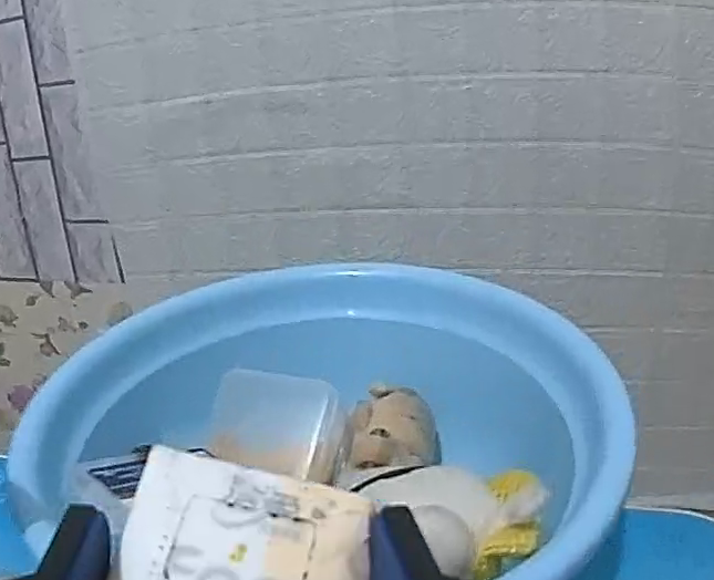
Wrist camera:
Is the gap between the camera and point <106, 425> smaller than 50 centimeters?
Yes.
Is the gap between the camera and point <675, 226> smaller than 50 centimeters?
No.
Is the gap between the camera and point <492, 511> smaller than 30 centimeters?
Yes.
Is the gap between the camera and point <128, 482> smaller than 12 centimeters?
No.
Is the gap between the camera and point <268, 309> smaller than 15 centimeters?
No.
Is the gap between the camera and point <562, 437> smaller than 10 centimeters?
No.
